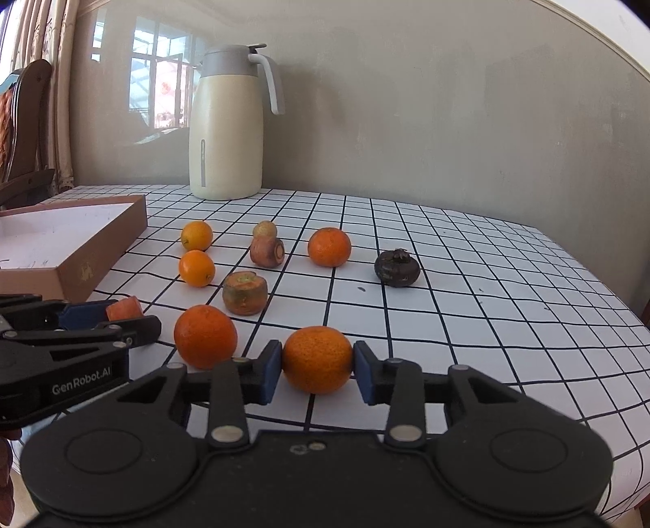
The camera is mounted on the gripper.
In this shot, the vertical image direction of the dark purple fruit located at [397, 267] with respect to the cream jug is down.
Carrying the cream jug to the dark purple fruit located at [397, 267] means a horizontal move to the right in the frame.
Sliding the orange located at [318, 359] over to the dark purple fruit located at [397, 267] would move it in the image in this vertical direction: up.
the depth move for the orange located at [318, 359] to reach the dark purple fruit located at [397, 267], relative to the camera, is farther
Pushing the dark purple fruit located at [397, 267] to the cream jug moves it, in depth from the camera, farther
